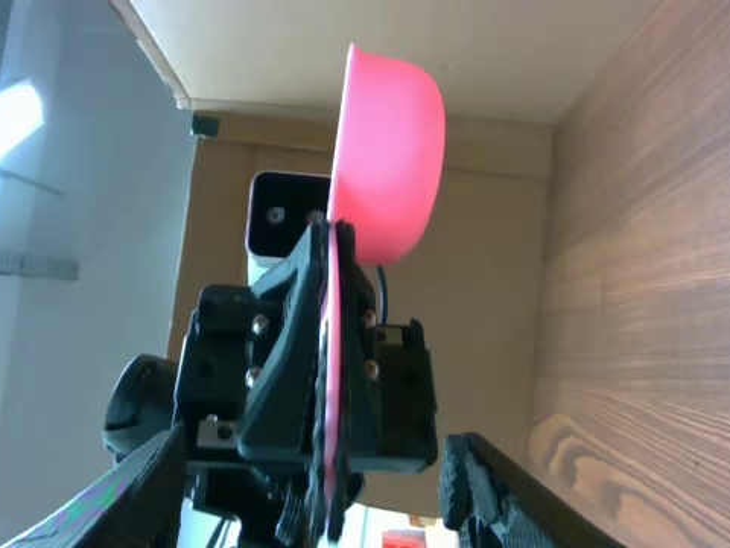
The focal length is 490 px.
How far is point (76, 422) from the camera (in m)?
2.431
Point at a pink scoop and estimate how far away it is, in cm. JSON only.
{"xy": [390, 146], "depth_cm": 14.8}
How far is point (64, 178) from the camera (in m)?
2.491
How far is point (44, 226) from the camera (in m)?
2.491
